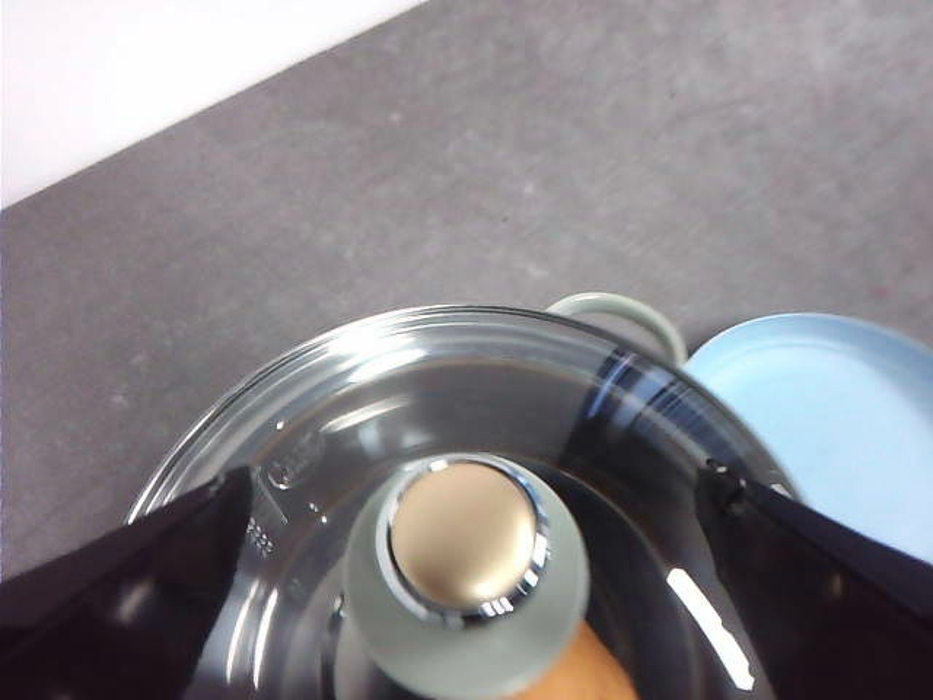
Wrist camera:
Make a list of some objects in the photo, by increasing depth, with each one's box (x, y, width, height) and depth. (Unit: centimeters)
- glass pot lid: [130, 306, 662, 394], 29.1 cm
- light blue plate: [685, 314, 248, 249], 41.3 cm

